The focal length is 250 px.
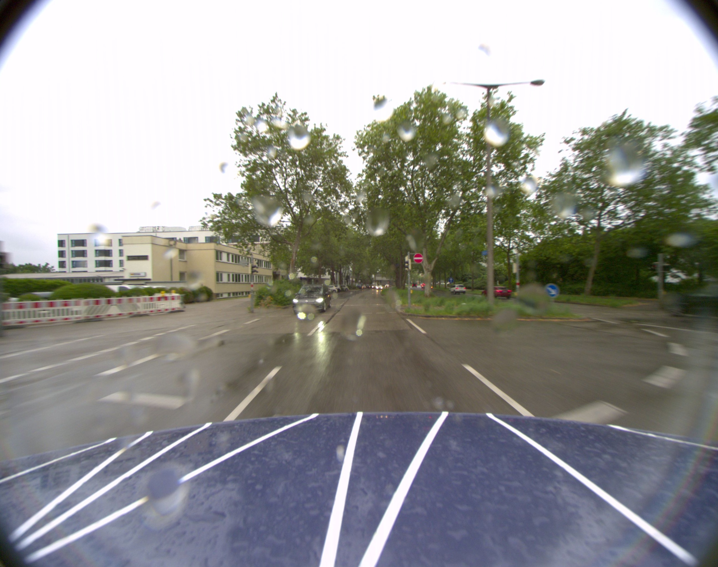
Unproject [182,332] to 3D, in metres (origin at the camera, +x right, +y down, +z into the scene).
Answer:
(-6.86, 1.79, 9.69)

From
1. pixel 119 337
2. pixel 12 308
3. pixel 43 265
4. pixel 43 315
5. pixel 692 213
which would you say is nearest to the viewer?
pixel 119 337

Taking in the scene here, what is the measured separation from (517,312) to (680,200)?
16.3m

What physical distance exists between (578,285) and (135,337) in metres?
39.1

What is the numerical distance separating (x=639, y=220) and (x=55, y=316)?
119 feet

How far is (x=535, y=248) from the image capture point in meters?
32.3

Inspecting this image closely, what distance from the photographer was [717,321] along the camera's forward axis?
10.7 metres

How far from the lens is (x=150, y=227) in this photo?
7730 centimetres

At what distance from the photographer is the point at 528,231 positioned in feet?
102

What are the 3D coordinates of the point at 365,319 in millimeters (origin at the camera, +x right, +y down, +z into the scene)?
(243, 1517, 11661)

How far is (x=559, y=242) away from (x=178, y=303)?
109 feet

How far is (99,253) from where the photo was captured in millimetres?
73391

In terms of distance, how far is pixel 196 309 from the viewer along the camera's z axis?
694 inches

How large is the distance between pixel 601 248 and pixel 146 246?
45.3 m

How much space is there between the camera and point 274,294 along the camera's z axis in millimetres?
19077

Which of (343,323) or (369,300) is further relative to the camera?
(369,300)

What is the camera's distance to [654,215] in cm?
1752

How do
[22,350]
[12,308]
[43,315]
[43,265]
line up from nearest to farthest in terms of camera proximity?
[22,350] → [12,308] → [43,315] → [43,265]

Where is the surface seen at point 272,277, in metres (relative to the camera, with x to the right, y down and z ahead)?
(-17.58, -1.73, 50.76)

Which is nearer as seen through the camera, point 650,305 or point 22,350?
point 22,350

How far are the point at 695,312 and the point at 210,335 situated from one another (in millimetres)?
20479

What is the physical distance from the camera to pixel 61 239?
242ft

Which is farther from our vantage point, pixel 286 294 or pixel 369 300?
pixel 369 300
